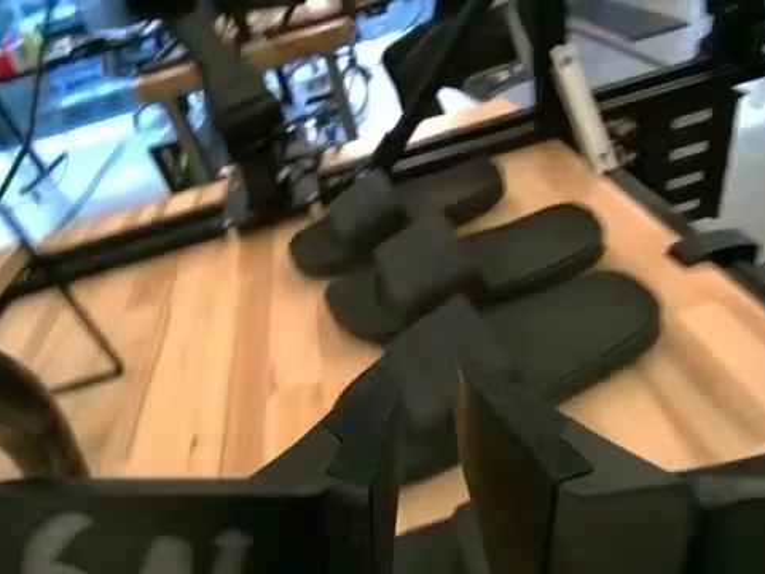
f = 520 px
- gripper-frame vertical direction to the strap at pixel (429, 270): Down.
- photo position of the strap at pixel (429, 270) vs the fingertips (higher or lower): Higher.
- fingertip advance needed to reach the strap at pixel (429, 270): 283 mm.
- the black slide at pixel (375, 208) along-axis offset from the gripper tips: 392 mm.
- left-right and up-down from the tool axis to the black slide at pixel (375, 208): 20 mm left, 37 mm down.
